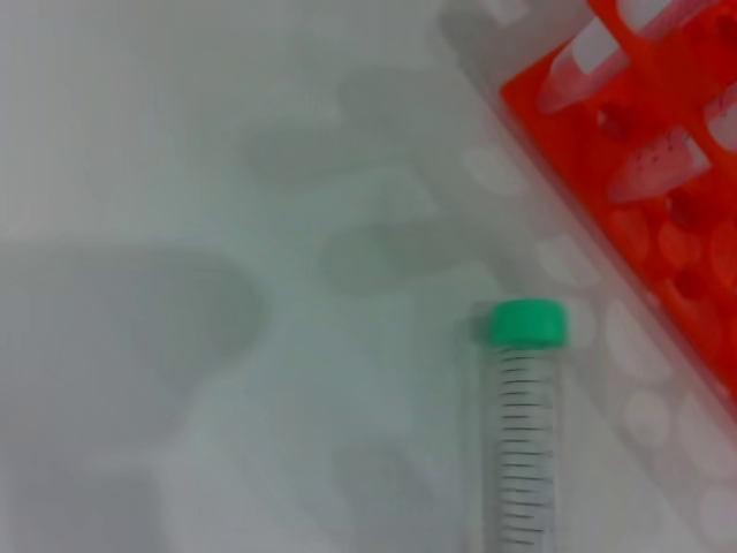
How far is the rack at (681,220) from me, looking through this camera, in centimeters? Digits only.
22.1
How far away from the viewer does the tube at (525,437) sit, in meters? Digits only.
0.179
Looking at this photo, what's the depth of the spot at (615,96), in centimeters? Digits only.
22.2
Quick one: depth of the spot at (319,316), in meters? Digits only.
0.181
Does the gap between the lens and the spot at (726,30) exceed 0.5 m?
no
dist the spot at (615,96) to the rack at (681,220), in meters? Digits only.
0.044
